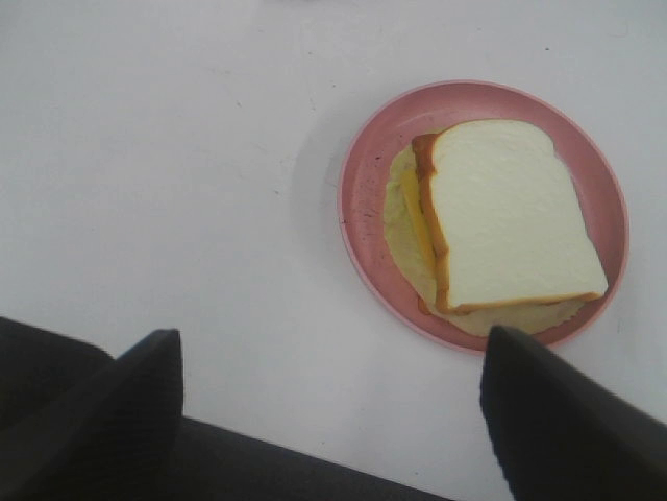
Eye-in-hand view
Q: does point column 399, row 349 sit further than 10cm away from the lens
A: yep
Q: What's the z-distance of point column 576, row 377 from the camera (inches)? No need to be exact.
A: 4in, roughly.
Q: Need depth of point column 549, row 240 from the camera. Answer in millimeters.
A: Point column 549, row 240 sits about 341mm away.
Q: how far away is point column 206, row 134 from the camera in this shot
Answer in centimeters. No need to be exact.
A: 40cm from the camera.
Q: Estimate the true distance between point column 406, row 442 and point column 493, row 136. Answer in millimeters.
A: I'd say 212mm.
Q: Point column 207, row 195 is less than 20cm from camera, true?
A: nope
